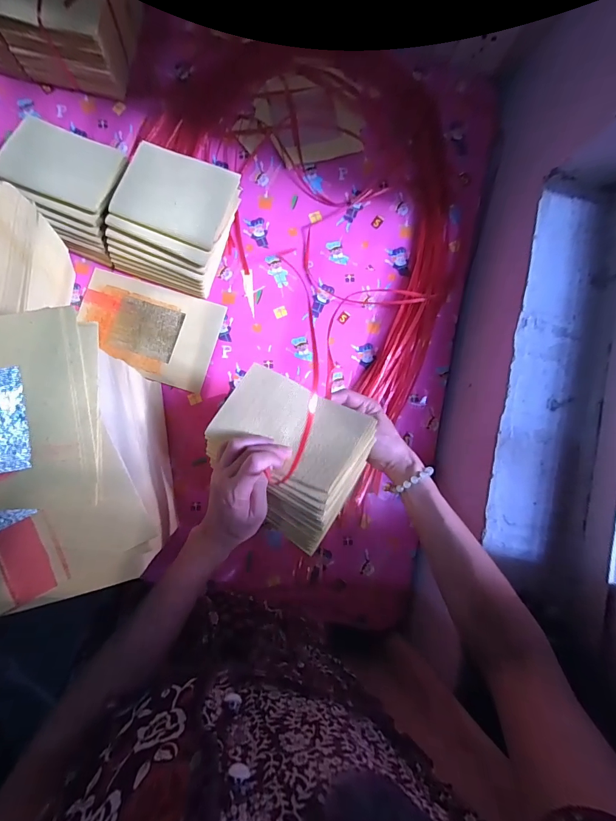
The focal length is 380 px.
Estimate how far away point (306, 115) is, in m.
0.63
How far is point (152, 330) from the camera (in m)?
0.61
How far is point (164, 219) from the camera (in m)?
0.53
